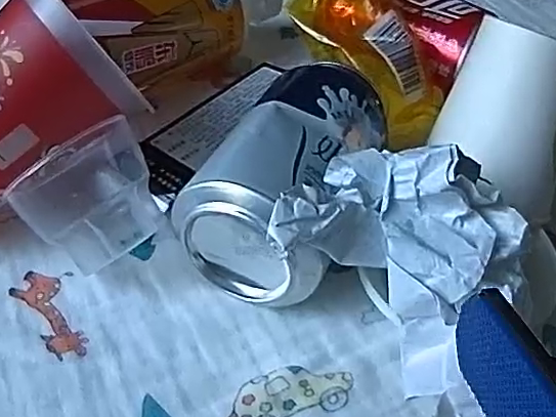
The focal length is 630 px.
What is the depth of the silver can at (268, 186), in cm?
26.2
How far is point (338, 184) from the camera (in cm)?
21.8
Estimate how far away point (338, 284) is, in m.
0.27
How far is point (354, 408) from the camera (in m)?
0.22
